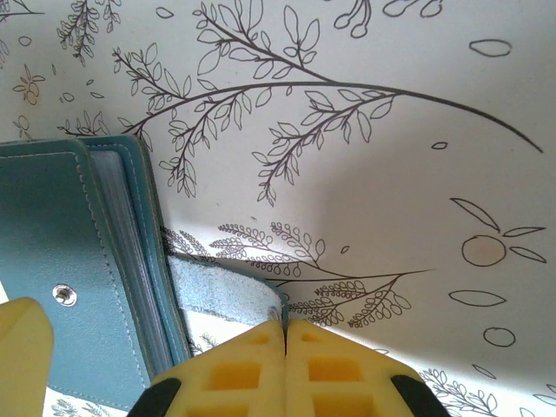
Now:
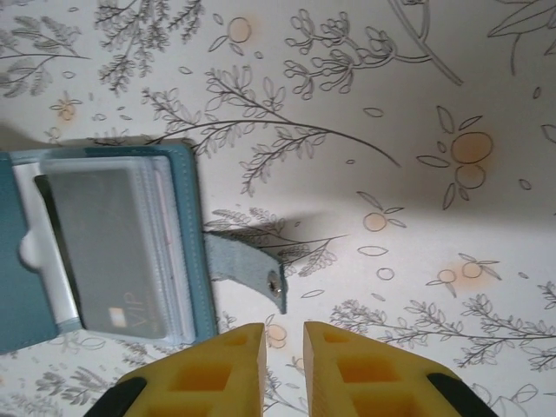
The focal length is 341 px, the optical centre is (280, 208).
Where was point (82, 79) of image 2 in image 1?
[40, 45]
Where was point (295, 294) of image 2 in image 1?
hidden
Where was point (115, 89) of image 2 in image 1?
[79, 54]
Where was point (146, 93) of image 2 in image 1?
[117, 56]
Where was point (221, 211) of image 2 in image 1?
[231, 227]
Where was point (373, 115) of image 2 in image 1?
[488, 53]
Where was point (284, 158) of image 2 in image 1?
[322, 144]
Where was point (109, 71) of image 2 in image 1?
[68, 29]
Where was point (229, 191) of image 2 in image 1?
[240, 197]
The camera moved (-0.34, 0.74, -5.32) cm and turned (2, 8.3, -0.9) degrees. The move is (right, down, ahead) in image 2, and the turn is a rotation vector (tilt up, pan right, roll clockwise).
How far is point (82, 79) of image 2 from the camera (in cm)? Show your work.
Same point in image 1: (40, 45)
Lens distortion: small
With the camera's turn undone = (40, 45) rotated by (-2, -8.3, 0.9) degrees = (-35, 36)
Shift in x = -35 - 82 = -117 px
Pixels from centre = -35 - 280 = -315 px
Depth = (focal length * move right - pixels from centre * move ahead) / shift = (341 * (-0.34) - (-315) * (-5.32)) / (-117) = (-115.94 - 1675.8) / (-117) = -1791.74 / (-117) = 15.3 cm
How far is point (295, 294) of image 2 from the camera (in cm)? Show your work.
Same point in image 1: hidden, so can't triangulate
Depth: about 15.4 cm
